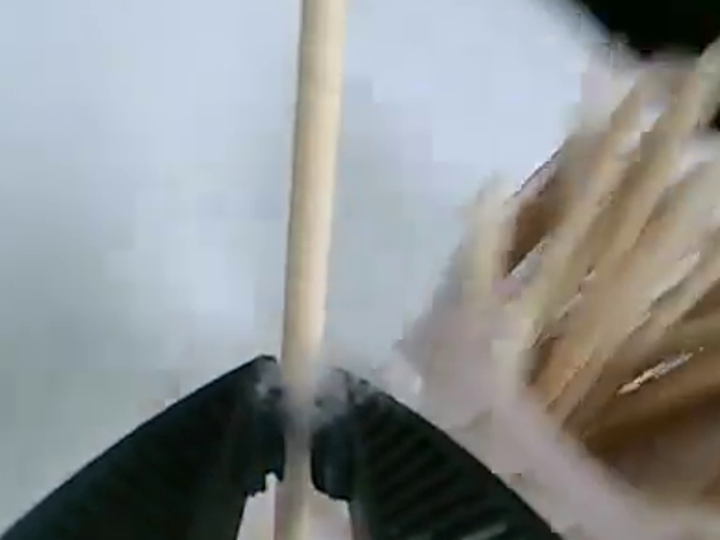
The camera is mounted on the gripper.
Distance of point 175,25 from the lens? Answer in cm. 38.7 cm
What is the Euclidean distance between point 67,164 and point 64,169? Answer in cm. 0.3 cm
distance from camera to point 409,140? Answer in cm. 39.6 cm
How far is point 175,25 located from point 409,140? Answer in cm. 12.2 cm
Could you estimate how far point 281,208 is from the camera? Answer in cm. 35.8 cm
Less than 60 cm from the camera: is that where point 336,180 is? yes
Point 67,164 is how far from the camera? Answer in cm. 33.8 cm
